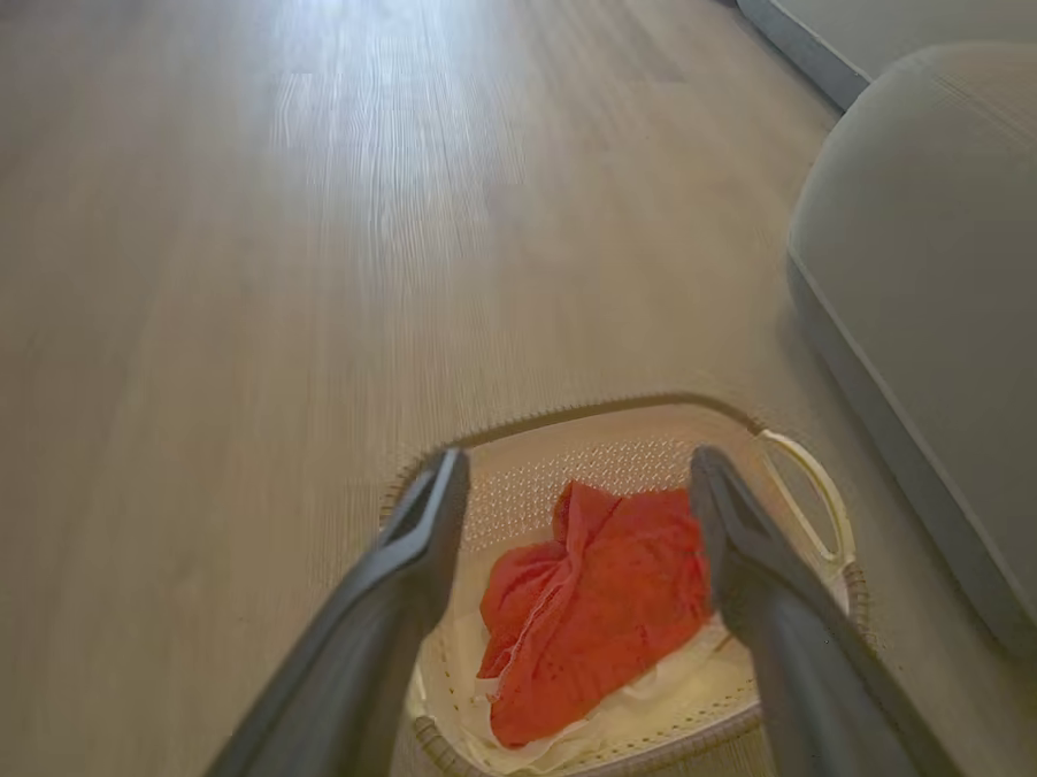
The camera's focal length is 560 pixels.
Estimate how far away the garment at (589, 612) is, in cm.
44.8
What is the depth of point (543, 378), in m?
0.644
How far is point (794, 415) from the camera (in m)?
0.657
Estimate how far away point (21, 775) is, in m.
0.370
